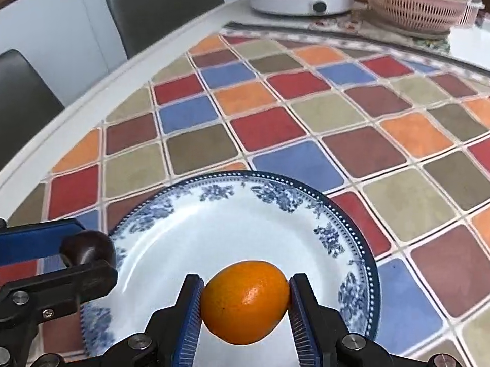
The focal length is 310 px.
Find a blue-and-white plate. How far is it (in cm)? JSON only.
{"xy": [205, 224], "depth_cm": 25.5}
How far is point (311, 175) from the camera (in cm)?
28.2
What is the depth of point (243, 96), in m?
0.386
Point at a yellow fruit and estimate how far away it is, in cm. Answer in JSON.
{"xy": [245, 299], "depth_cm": 10.4}
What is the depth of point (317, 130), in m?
0.325
